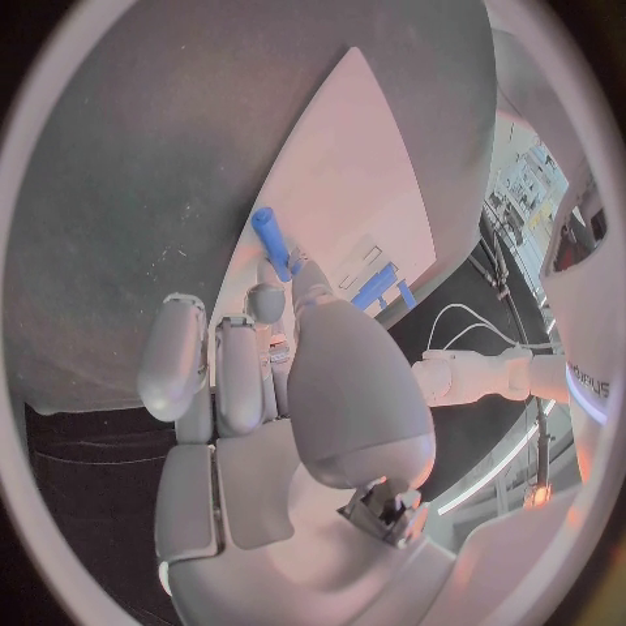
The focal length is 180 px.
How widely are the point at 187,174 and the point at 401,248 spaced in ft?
0.798

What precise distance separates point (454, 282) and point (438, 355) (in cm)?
44.6

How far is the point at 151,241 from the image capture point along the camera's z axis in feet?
0.266

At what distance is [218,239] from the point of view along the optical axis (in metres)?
0.107

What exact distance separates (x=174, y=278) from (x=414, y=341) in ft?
2.890

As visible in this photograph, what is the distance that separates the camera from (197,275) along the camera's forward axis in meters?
0.119

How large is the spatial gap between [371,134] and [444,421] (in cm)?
118.8

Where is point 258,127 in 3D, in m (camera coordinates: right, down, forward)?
(-0.024, -0.075, 0.068)

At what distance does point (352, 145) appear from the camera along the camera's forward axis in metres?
0.091

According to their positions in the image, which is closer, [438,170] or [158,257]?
[158,257]

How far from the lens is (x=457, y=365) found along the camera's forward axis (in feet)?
1.024

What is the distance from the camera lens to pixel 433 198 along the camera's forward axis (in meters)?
0.166

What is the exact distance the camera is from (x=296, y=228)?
0.125 meters

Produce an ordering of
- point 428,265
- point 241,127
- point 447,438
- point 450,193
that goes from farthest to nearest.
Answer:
point 447,438 → point 428,265 → point 450,193 → point 241,127

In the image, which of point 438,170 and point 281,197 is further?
point 438,170

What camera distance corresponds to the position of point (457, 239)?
0.307m

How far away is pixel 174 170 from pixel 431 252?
37.9cm

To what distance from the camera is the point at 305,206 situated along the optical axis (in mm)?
114

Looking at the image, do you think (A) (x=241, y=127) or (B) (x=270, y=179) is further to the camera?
(B) (x=270, y=179)

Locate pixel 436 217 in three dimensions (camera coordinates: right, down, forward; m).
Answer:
(0.188, -0.110, 0.200)

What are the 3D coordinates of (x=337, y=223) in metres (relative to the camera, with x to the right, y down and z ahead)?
(0.025, -0.059, 0.138)

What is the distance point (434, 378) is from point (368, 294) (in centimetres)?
26.4

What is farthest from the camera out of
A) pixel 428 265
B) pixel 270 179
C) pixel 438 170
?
pixel 428 265
